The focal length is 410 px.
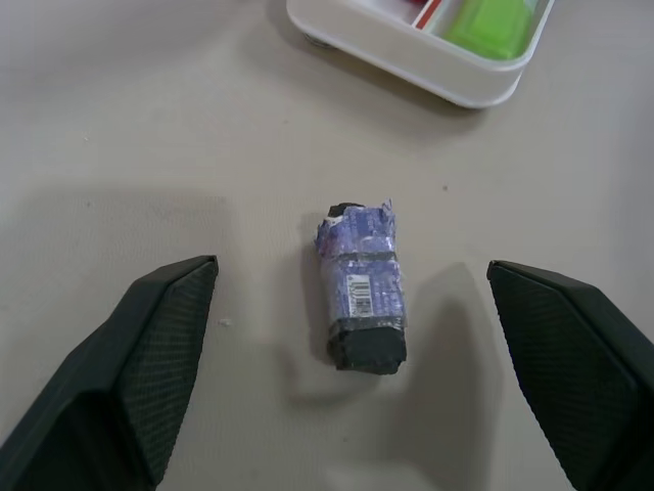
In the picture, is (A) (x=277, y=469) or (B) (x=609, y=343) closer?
(B) (x=609, y=343)

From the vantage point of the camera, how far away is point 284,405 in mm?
93

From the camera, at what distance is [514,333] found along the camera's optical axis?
8.7 centimetres

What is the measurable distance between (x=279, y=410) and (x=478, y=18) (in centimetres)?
13.4

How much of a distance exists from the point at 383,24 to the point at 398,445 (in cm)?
11.5

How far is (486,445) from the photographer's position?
0.305 ft

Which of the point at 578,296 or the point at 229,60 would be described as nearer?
the point at 578,296

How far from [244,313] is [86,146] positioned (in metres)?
0.07

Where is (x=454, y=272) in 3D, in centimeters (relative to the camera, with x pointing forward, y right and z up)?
(11.1, 3.6, -0.6)

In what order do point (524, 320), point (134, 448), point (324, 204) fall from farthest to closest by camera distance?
point (324, 204), point (524, 320), point (134, 448)

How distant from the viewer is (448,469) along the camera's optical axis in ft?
0.30

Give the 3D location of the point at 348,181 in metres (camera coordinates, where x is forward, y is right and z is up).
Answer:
(0.120, 0.007, 0.020)

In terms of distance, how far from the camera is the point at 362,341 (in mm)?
88

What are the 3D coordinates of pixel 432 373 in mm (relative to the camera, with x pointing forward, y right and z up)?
(99, 27, -30)

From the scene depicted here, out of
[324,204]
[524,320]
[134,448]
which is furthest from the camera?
[324,204]

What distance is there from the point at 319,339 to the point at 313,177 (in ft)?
0.16

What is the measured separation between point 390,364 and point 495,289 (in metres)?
0.03

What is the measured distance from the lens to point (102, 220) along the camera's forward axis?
106mm

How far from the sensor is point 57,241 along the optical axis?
10.2 centimetres

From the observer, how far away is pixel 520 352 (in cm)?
8.5

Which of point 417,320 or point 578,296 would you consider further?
point 417,320

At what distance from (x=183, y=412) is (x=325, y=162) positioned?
0.257 feet

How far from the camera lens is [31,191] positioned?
107 mm
